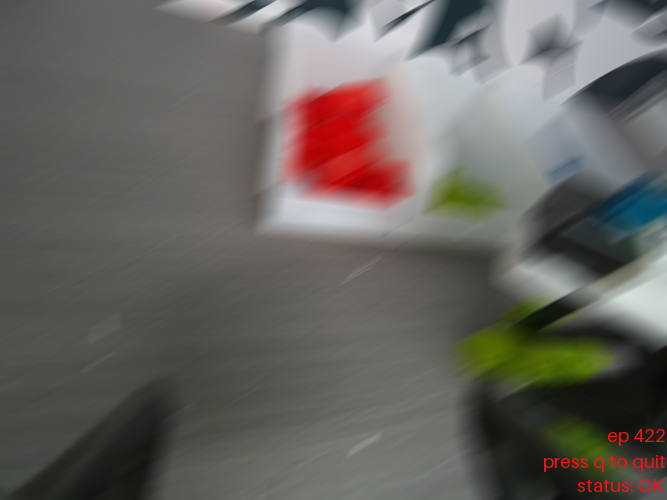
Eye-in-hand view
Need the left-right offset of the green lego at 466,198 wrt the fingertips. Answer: Right by 14.7 cm
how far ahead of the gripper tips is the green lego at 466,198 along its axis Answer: 21.1 cm
